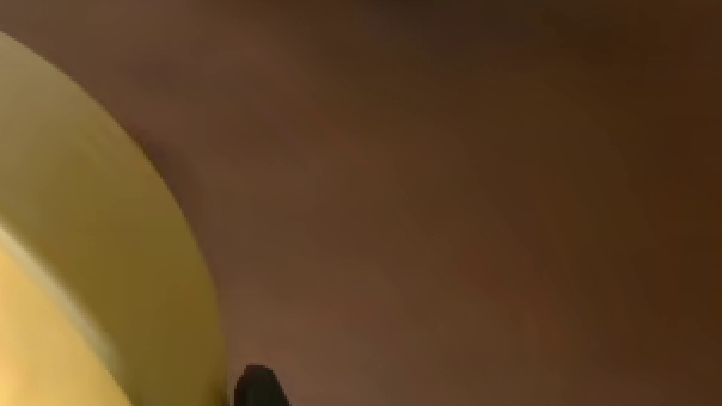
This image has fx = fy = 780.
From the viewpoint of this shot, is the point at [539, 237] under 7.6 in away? no
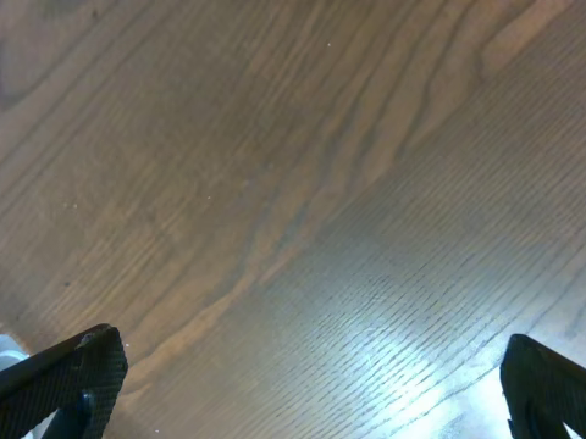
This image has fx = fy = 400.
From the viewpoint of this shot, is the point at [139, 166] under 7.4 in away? no
